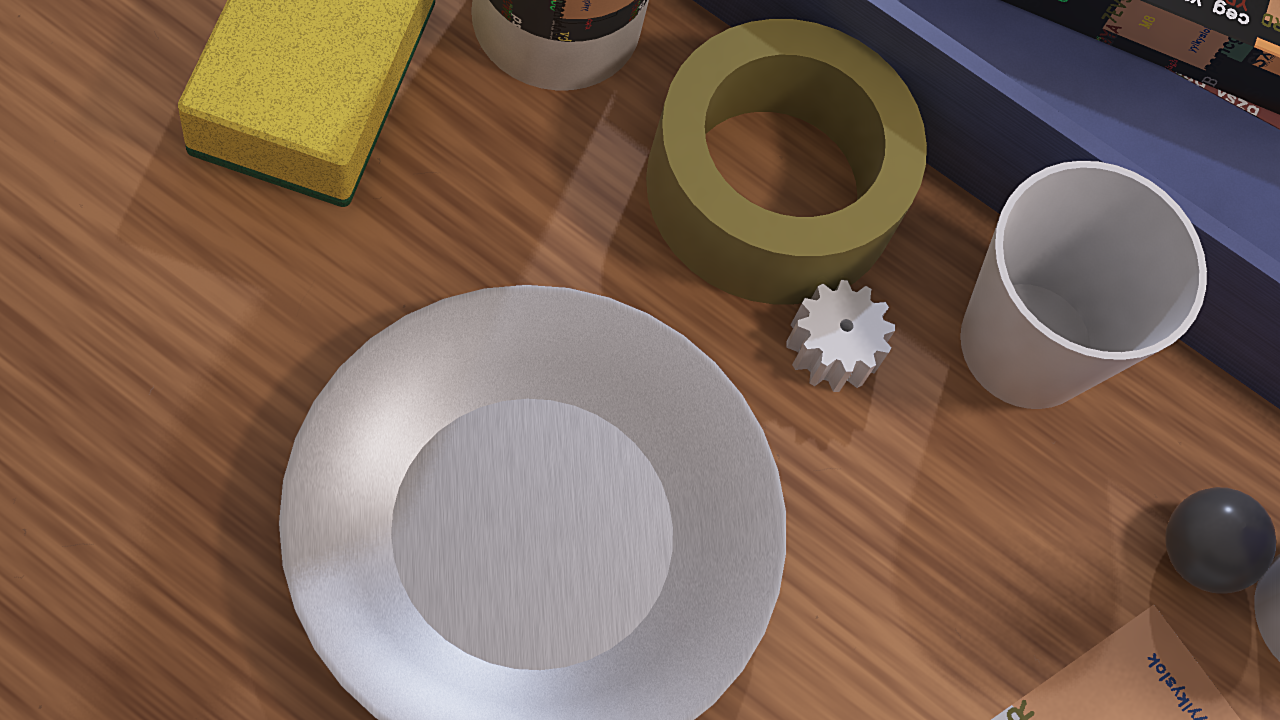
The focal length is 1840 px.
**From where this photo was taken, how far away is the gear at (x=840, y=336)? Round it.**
approximately 75 cm

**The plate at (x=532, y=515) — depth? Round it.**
approximately 73 cm

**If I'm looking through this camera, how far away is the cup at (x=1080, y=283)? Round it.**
approximately 78 cm

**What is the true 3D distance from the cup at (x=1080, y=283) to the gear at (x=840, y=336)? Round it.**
approximately 11 cm

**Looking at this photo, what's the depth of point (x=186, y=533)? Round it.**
approximately 71 cm

